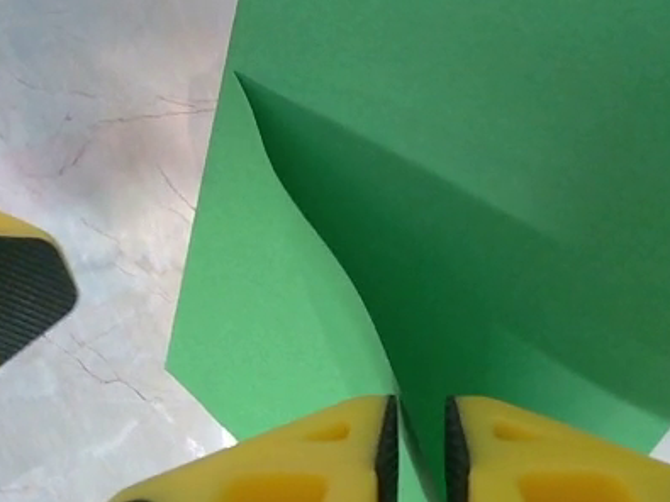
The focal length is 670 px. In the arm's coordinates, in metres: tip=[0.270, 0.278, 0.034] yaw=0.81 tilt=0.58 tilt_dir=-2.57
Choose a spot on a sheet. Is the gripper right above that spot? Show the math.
Sheet: at (589, 24)
Where the gripper would land: (498, 346)
Error right in the image: about 0.012 m
Error up in the image: about 0.054 m
Image right, in the arm's axes = (cos(yaw), sin(yaw)) = (cos(0.81), sin(0.81)) = (0.689, 0.724)
Image up, in the arm's axes = (-sin(yaw), cos(yaw)) = (-0.724, 0.689)
Move = error right * image right + error up * image up = 0.012 * (0.689, 0.724) + 0.054 * (-0.724, 0.689) = (-0.031, 0.046) m
Goal = tip + move = (0.270, 0.278) + (-0.031, 0.046) = (0.239, 0.324) m
Length of the move = sqrt((-0.031)^2 + 0.046^2) = 0.055 m
Lined up (within 0.02 m)? 0.055 >= 0.02, so no
